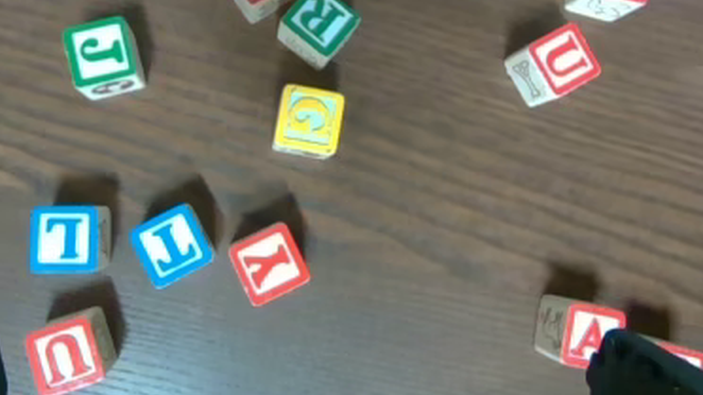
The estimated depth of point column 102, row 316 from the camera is 0.296m.
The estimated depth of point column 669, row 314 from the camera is 0.355m.
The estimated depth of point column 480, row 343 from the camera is 0.336m.
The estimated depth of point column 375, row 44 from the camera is 0.329m.
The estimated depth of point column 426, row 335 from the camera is 0.331m.
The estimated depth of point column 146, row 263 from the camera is 0.278m.
